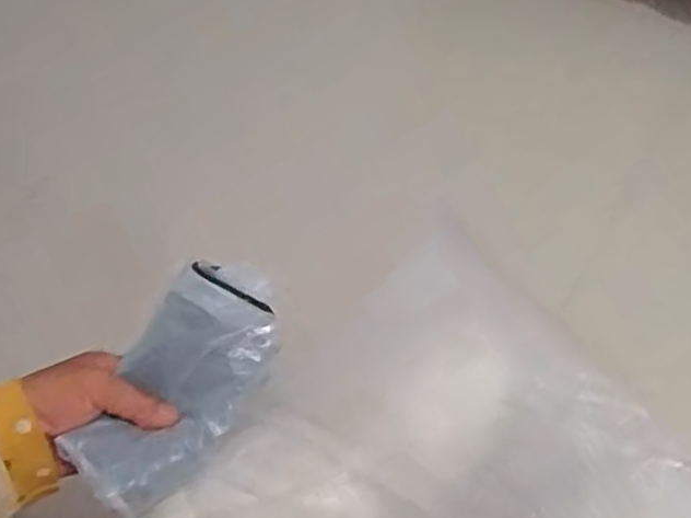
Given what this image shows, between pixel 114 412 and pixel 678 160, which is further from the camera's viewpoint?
pixel 678 160

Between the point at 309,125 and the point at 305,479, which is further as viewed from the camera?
the point at 309,125

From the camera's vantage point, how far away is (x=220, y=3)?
1579mm

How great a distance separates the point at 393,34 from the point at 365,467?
1368 millimetres

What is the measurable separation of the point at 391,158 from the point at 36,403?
54.99 inches

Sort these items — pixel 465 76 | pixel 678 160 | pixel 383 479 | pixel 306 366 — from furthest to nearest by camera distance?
pixel 465 76, pixel 678 160, pixel 306 366, pixel 383 479

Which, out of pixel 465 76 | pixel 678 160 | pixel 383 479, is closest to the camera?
pixel 383 479

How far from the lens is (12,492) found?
448 millimetres

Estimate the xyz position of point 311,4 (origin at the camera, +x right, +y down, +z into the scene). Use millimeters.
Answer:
(-75, -561, 1666)

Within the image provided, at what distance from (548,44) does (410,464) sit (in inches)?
47.84

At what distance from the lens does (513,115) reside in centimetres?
156.7

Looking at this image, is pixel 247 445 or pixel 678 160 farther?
pixel 678 160

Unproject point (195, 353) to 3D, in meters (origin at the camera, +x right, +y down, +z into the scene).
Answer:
(-0.099, 0.062, 0.486)

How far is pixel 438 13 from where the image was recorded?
1.569 m

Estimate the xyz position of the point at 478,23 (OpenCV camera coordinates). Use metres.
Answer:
(0.273, -0.481, 1.521)

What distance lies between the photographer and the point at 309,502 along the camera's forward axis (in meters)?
0.445

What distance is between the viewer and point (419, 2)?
62.98 inches

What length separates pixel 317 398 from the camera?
1.575 feet

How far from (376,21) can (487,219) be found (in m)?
0.504

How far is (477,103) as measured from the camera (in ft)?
5.290

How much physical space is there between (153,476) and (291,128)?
1.447m

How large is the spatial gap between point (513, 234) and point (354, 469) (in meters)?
1.218

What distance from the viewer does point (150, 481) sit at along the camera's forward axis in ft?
1.491
